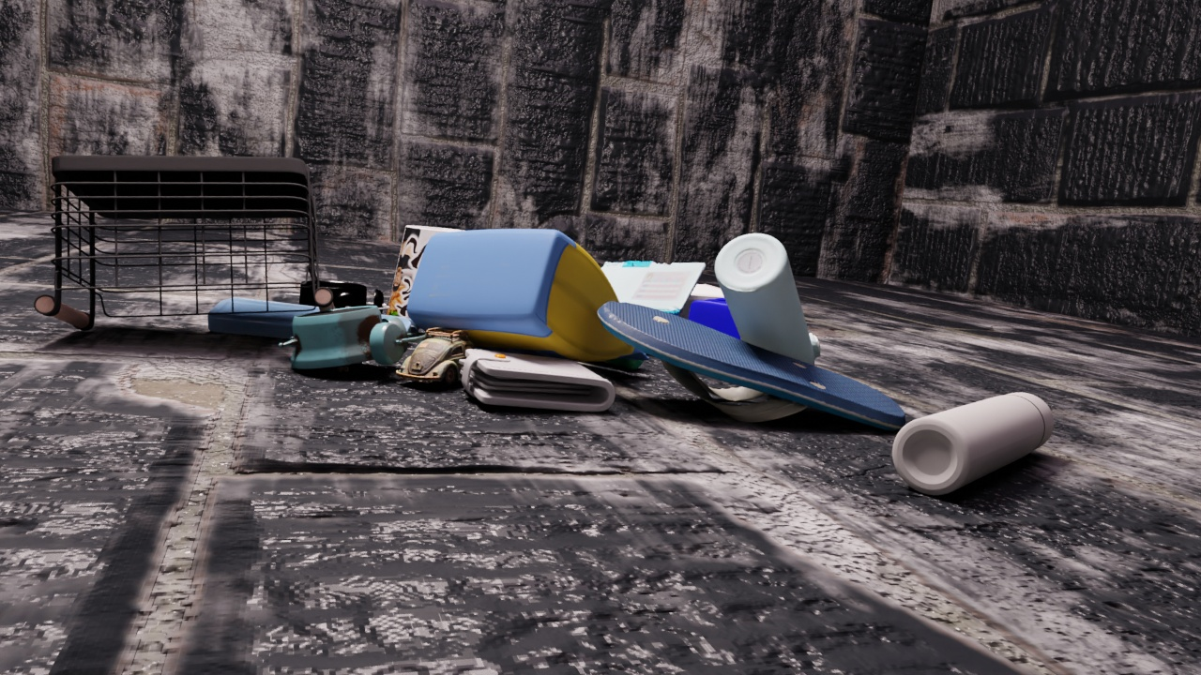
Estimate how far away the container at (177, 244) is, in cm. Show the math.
Edges: (54, 242), (318, 244)
Physical size parallel to the image plane: about 24.8 cm
Size in pixels = sqrt((318 - 54)^2 + (244 - 242)^2) = 264 px
Focal length: about 860 px
Depth = focal length * physical size / size in pixels = 860 * 24.8 / 264 = 80.8 cm
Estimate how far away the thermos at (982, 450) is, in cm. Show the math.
Edges: (894, 465), (1053, 418)
Physical size parallel to the image plane: about 12.7 cm
Size in pixels = sqrt((1053 - 894)^2 + (465 - 418)^2) = 166 px
Depth = focal length * physical size / size in pixels = 860 * 12.7 / 166 = 65.8 cm
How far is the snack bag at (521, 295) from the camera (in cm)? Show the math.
Edges: (407, 315), (634, 350)
Physical size parallel to the image plane: about 22.7 cm
Size in pixels = sqrt((634 - 407)^2 + (350 - 315)^2) = 230 px
Depth = focal length * physical size / size in pixels = 860 * 22.7 / 230 = 84.9 cm
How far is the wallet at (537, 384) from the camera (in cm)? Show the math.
Edges: (460, 374), (615, 392)
Physical size parallel to the image plane: about 13.5 cm
Size in pixels = sqrt((615 - 460)^2 + (392 - 374)^2) = 156 px
Depth = focal length * physical size / size in pixels = 860 * 13.5 / 156 = 74.4 cm
